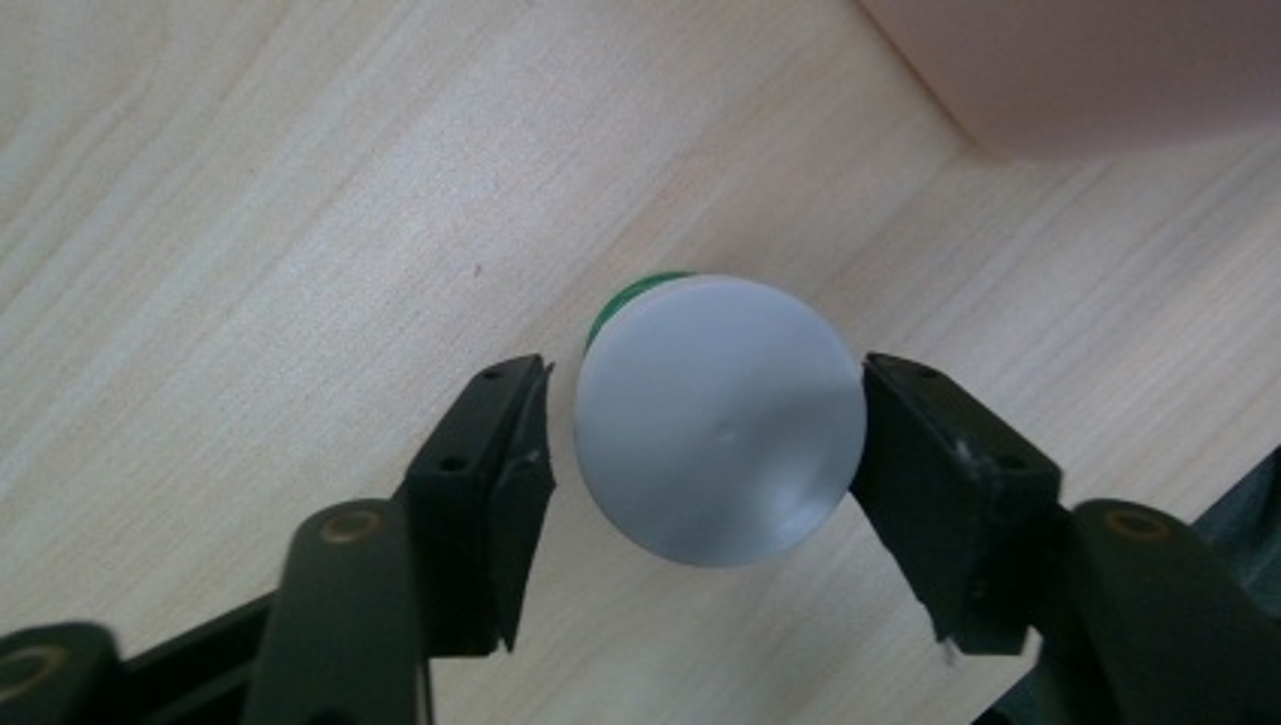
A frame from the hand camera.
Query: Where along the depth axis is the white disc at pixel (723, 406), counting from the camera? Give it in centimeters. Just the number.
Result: 7.7
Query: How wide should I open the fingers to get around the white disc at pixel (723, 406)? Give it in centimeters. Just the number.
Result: 3.7
